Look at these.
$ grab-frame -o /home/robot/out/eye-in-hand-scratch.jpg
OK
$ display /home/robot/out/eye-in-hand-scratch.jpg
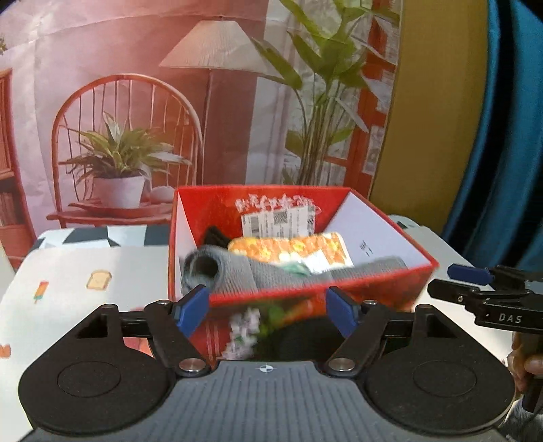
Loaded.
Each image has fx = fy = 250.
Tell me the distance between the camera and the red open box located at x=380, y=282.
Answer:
About 238 millimeters
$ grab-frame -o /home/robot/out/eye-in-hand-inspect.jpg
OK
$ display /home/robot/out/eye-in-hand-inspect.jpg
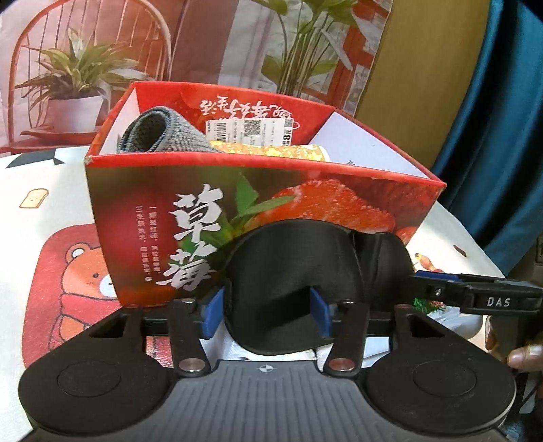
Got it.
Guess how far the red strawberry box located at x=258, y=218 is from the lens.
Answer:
About 157 millimeters
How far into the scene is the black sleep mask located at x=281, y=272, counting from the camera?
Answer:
About 151 millimeters
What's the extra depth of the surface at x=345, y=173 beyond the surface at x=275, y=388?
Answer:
About 106 millimeters
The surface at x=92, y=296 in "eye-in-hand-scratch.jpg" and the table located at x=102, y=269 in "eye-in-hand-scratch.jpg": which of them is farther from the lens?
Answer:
The table located at x=102, y=269 in "eye-in-hand-scratch.jpg"
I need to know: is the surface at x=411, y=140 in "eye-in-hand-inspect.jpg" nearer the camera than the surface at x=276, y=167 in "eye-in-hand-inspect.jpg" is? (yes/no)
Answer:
No
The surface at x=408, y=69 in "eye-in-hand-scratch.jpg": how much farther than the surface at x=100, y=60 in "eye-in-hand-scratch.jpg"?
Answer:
About 159 millimeters
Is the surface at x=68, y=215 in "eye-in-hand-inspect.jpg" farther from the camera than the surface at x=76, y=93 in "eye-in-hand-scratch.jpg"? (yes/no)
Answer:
No
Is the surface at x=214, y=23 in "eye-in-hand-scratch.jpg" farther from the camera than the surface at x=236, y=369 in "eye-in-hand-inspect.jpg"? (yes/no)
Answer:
Yes
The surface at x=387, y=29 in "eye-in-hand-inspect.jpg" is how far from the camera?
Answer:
About 482 millimeters
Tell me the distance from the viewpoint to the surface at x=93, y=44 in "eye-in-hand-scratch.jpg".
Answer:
About 360 millimeters
